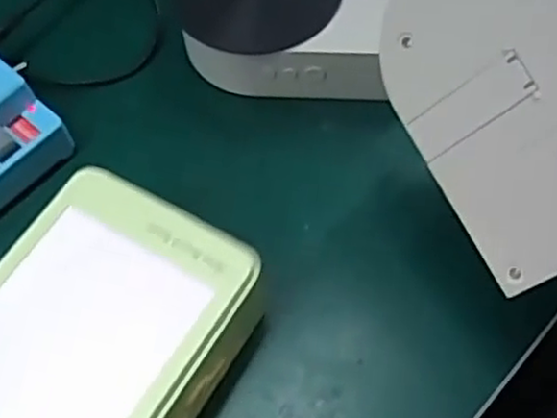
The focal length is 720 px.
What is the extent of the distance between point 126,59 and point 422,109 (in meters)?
0.212

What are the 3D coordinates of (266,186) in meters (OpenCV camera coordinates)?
(-0.007, -0.012, 0.398)

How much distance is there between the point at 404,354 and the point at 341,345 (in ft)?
0.101

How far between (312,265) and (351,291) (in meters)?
0.024

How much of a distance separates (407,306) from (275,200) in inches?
3.63

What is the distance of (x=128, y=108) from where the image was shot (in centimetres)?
42.6

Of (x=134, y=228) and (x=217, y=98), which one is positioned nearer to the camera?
(x=134, y=228)

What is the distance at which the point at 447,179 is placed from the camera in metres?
0.298

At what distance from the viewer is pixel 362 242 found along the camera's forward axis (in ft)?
1.245

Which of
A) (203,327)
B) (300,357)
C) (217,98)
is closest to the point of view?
(203,327)

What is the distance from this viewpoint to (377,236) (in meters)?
0.381

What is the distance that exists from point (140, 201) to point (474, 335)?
0.172 metres

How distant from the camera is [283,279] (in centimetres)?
37.1

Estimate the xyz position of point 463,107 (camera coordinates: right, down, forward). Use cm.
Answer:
(7.5, -4.1, 29.0)

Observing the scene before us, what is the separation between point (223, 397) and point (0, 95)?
19.3cm

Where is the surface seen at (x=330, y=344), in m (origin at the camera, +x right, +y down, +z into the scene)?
(0.026, 0.066, 0.351)

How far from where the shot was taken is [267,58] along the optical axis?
38.9cm

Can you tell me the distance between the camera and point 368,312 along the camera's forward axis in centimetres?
35.8

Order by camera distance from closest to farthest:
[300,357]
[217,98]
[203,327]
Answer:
1. [203,327]
2. [300,357]
3. [217,98]

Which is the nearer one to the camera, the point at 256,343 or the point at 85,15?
the point at 256,343

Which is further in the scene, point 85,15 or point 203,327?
point 85,15

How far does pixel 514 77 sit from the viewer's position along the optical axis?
0.907 feet

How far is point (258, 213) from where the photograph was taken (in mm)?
391
